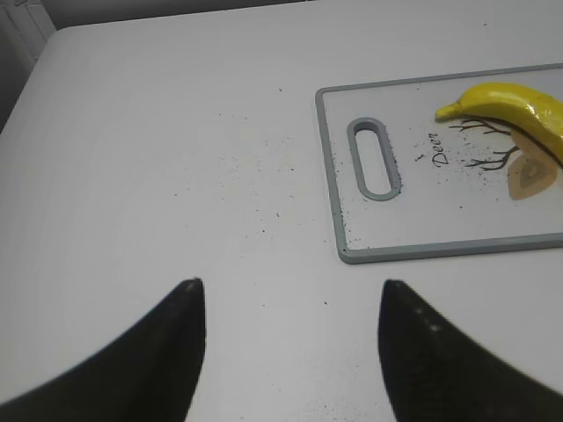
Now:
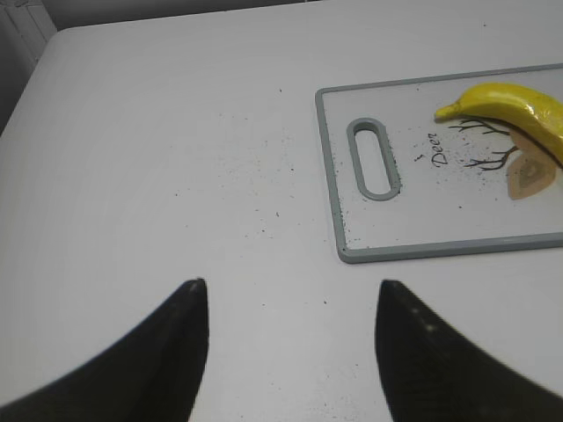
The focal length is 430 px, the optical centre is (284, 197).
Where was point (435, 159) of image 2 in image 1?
[435, 159]
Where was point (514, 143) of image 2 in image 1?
[514, 143]
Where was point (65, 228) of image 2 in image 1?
[64, 228]
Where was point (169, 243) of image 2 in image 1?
[169, 244]
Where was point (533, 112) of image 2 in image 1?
[534, 112]
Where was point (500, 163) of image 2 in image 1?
[500, 164]
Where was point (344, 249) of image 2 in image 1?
[344, 249]
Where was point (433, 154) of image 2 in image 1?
[433, 154]
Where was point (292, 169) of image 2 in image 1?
[292, 169]
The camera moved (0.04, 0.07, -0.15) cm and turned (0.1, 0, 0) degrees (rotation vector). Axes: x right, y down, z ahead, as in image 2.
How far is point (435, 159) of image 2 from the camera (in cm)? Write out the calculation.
In image 1: (435, 159)
Lens distortion: small
With the camera's turn undone = (435, 159) rotated by (-0.1, 0, 0) degrees = (435, 160)
Shift in y = 160 − 159 = 1 px, too small to triangulate
Estimated depth ≈ 42.4 cm
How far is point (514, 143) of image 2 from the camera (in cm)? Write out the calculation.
In image 1: (514, 143)
Lens distortion: small
With the camera's turn undone = (514, 143) rotated by (-0.1, 0, 0) degrees = (514, 144)
Shift in y = 144 − 143 = 1 px, too small to triangulate
Estimated depth ≈ 42.7 cm
